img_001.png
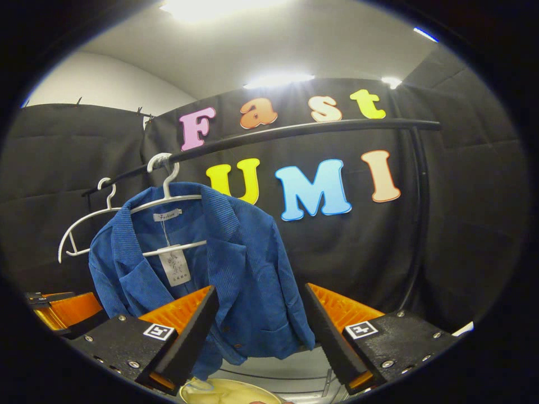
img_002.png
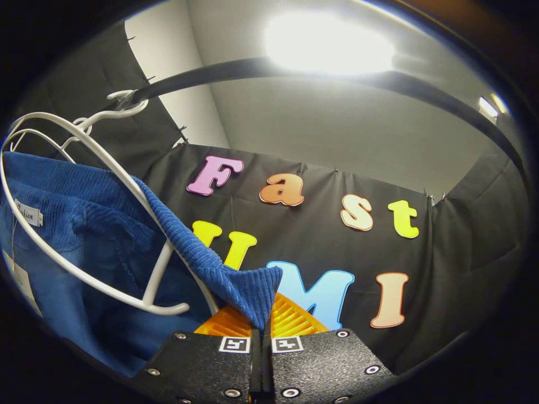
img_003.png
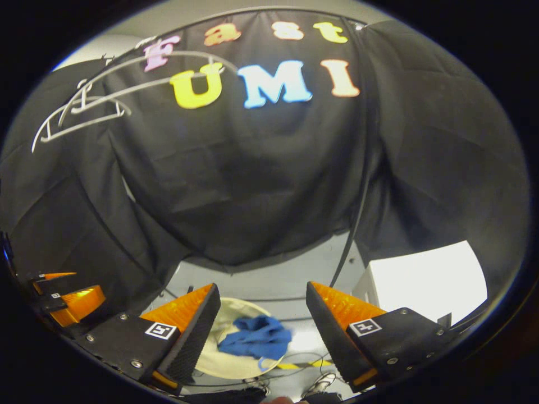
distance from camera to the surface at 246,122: 90.6cm.
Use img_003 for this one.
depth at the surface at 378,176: 103.8cm.
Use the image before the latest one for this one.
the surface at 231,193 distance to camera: 97.3cm.
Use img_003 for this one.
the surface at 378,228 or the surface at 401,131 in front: The surface at 401,131.
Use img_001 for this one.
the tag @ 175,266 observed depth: 28.5cm.
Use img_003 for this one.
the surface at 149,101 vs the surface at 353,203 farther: The surface at 353,203.
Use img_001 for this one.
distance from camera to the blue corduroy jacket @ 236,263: 29.3cm.
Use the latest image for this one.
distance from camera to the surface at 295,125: 91.2cm.
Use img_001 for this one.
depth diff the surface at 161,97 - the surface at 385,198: 80.4cm.
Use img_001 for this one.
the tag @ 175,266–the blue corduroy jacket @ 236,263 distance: 12.2cm.
